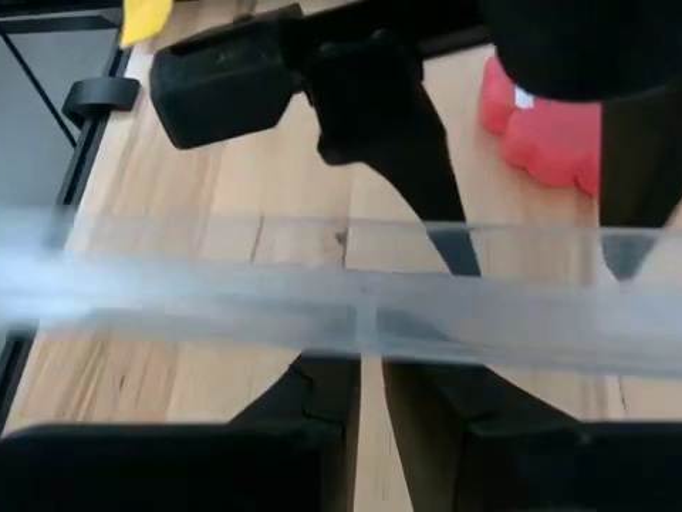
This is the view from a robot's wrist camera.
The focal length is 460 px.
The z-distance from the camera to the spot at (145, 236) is 29.1 cm.
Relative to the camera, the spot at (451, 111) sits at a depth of 29.4 cm.
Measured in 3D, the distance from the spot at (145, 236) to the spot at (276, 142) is 10.5 cm.
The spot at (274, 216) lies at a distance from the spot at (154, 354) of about 10.6 cm.
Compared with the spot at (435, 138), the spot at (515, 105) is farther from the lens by 15.3 cm.
